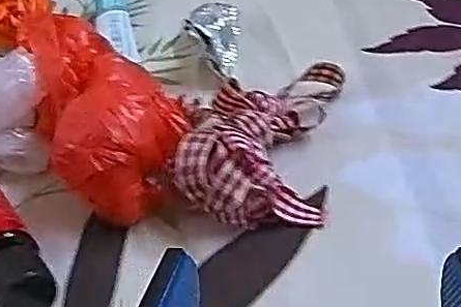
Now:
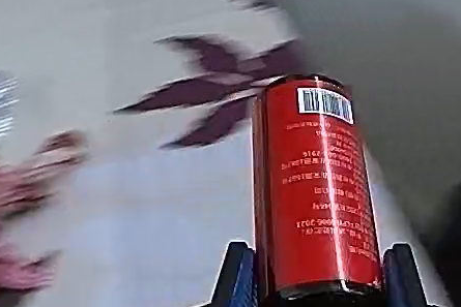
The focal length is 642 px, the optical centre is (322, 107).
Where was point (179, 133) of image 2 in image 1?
[441, 76]
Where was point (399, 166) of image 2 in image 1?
out of view
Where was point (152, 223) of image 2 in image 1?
[440, 163]
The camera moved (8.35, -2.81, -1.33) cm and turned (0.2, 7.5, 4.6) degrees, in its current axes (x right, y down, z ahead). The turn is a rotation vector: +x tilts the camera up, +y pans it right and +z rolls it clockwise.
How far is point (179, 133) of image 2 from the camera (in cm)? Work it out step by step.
In image 1: (441, 76)
Lens distortion: small
With the camera's turn undone = (441, 76) rotated by (-0.2, -7.5, -4.6) degrees = (353, 73)
Disparity in x = 353 - 179 = 174 px
Pixels from centre = 353 - 322 = 31 px
Depth = (focal length * move right - pixels from centre * move ahead) / disparity = (642 * 8.35 - 31 * (-1.33)) / 174 = (5360.7 - (-41.23)) / 174 = 5401.93 / 174 = 31.0 cm
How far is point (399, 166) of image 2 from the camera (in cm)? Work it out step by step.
In image 1: out of view, so can't triangulate
Depth by eye ~ 95.6 cm
